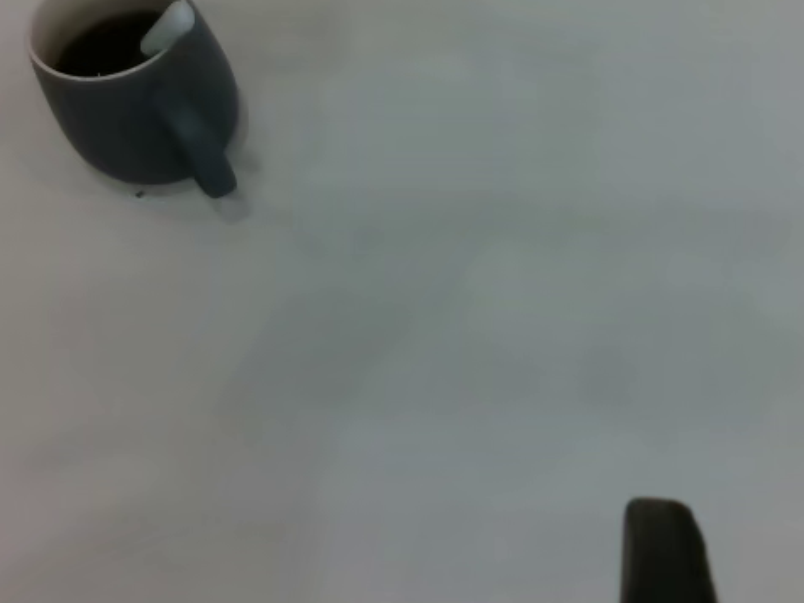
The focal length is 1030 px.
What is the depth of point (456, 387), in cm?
53.0
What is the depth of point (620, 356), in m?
0.536
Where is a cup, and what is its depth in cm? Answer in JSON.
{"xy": [129, 102], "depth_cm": 52.9}
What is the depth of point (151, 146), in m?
0.561
